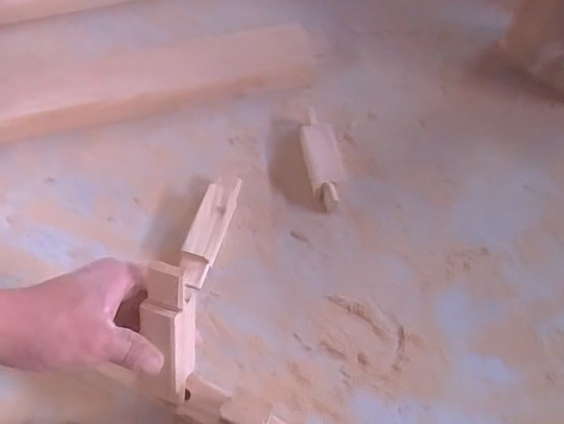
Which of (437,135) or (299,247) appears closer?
(299,247)

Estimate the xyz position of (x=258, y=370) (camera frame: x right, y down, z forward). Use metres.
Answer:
(-0.023, 0.153, 0.480)

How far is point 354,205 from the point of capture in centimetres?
56.5

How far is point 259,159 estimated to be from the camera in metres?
0.606

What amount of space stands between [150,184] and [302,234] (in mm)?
195

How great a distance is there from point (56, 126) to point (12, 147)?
5.6cm

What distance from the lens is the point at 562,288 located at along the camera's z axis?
0.513 m

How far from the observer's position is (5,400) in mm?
474

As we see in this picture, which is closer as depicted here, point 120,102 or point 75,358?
point 75,358

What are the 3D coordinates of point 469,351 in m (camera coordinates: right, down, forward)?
(0.182, 0.135, 0.482)

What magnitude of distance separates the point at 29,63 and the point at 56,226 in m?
0.257

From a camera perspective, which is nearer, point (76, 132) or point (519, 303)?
point (519, 303)

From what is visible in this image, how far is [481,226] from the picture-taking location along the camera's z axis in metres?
0.550

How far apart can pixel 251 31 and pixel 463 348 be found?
476 millimetres

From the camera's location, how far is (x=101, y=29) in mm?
736

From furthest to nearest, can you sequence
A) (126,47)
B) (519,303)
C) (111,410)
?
(126,47) → (519,303) → (111,410)

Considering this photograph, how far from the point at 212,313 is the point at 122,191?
193 millimetres

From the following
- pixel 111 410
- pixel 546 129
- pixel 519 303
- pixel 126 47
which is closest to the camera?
pixel 111 410

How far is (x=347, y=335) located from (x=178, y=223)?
22.0 cm

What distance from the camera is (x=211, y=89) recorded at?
0.628 m

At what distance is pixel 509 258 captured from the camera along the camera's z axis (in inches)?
20.97

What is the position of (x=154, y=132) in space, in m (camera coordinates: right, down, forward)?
(-0.161, -0.101, 0.628)

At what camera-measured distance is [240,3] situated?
2.473ft
